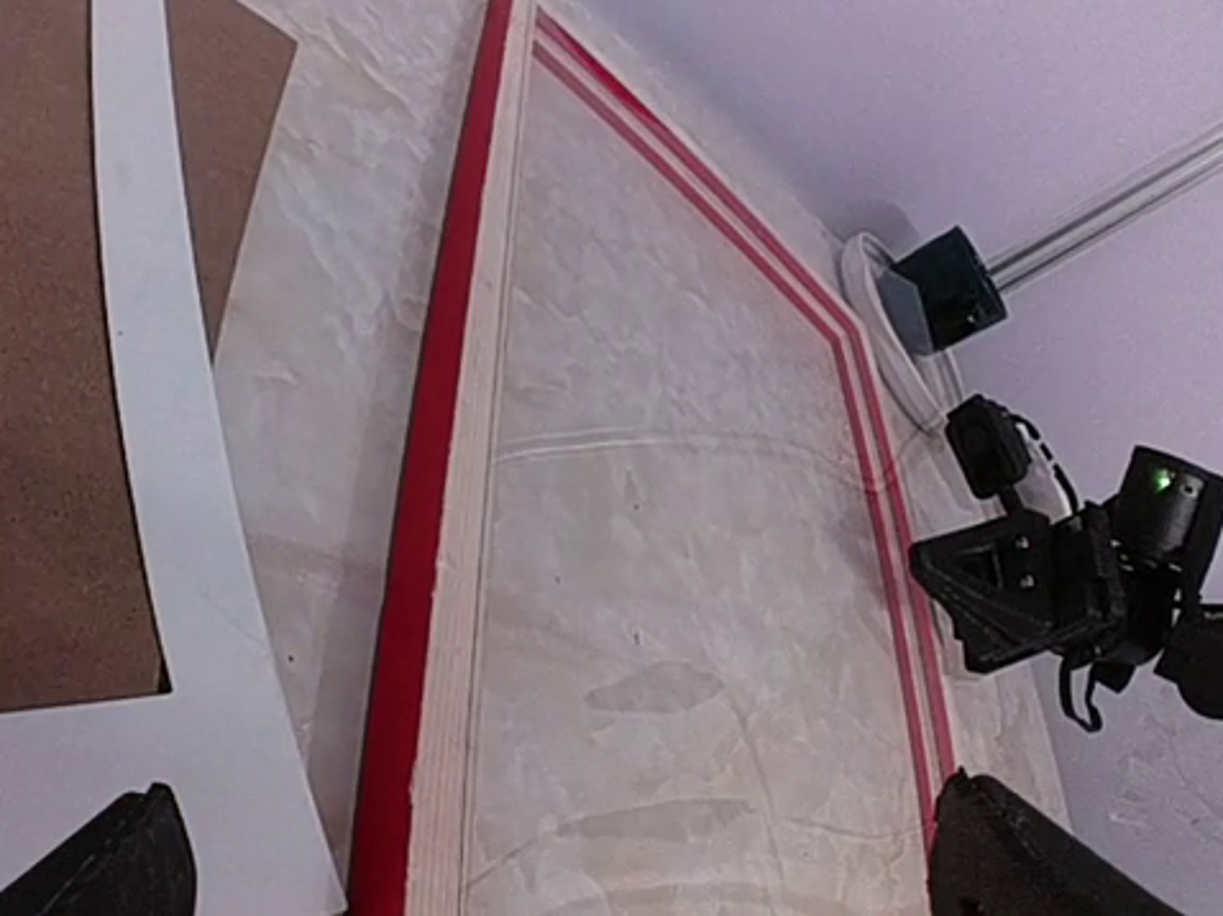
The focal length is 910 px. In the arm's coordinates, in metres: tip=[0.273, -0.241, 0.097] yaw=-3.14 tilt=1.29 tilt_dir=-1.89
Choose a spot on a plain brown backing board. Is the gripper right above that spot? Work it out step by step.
Plain brown backing board: pixel (39, 597)
Spot straight below the gripper: (209, 895)
Error right in the image ≈ -0.043 m
Error up in the image ≈ 0.045 m
Image right, in the arm's axes = (cos(yaw), sin(yaw)) = (cos(-3.14), sin(-3.14)) = (-1.000, -0.002)
Image up, in the arm's axes = (-sin(yaw), cos(yaw)) = (0.002, -1.000)
Move = error right × image right + error up × image up = -0.043 × (-1.000, -0.002) + 0.045 × (0.002, -1.000) = (0.043, -0.045) m
New position = tip + move = (0.273, -0.241) + (0.043, -0.045) = (0.316, -0.286) m
Length of the move = √(0.043² + (-0.045)²) = 0.062 m
Lined up (within 0.02 m)? 0.062 ≥ 0.02, so no
